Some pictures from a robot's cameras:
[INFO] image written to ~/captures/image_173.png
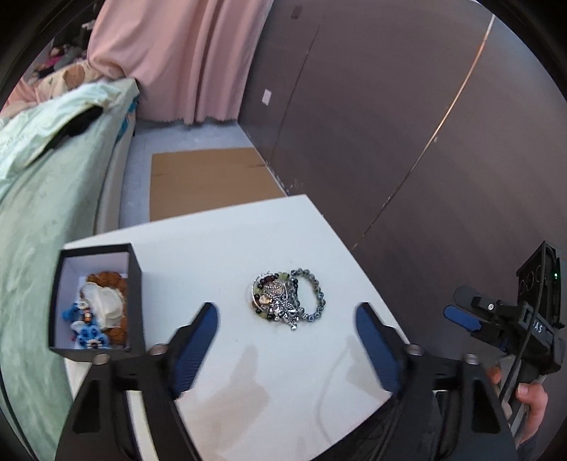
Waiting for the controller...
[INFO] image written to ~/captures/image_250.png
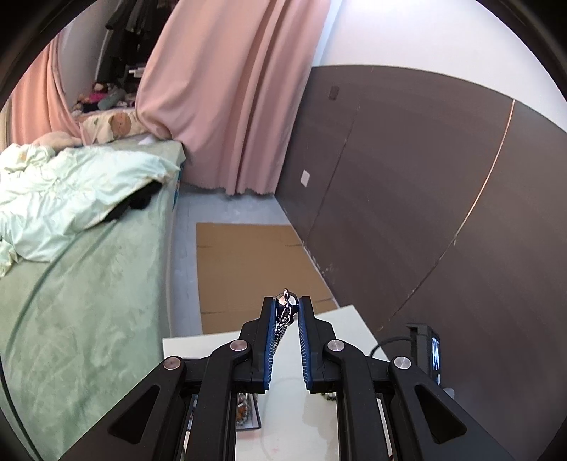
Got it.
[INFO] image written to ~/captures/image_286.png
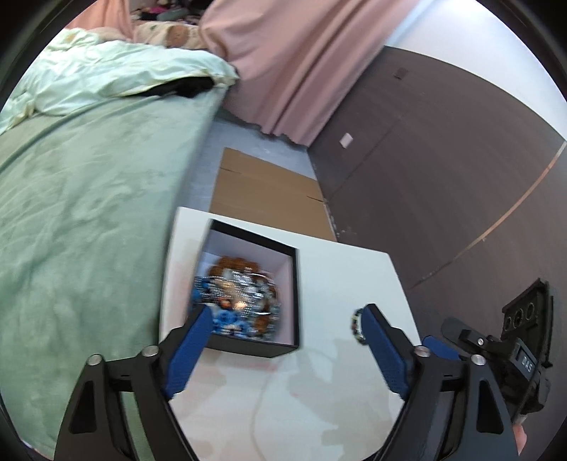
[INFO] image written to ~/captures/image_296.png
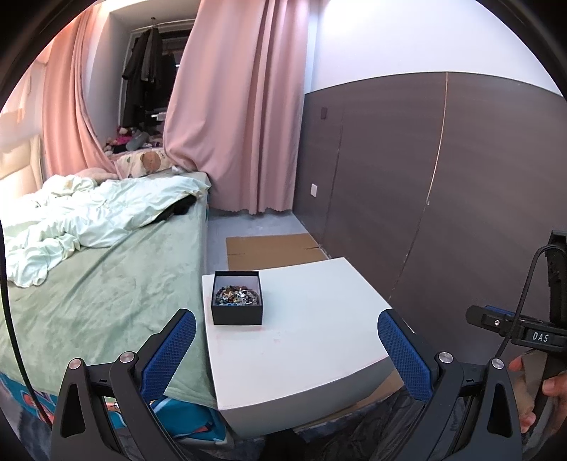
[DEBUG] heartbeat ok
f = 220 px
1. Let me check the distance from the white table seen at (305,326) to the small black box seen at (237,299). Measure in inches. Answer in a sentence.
That's roughly 6 inches.
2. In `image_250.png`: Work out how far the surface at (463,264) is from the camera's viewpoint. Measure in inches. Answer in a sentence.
That's 20 inches.
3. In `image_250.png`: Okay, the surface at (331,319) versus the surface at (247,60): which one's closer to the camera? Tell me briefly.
The surface at (331,319), by the look of it.
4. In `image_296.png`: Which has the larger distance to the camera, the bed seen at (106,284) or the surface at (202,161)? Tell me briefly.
Farther: the surface at (202,161)
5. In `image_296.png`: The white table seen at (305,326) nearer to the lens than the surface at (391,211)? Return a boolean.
true
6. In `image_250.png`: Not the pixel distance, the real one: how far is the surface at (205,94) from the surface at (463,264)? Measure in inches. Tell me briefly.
Close to 62 inches.
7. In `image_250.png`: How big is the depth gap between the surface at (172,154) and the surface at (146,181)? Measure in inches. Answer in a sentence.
I'd say 16 inches.
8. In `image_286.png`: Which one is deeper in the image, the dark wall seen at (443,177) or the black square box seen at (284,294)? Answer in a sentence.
The dark wall sits farther back.
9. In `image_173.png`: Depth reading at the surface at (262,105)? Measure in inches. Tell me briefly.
Depth: 45 inches.
